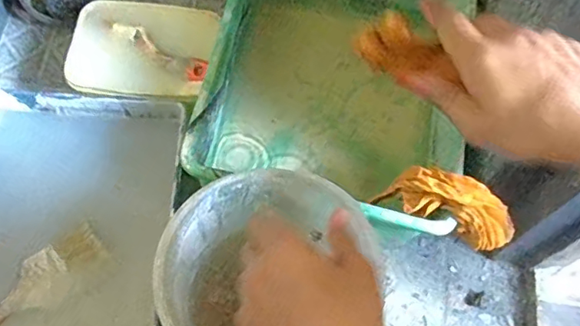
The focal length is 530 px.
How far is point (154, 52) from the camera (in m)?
0.684
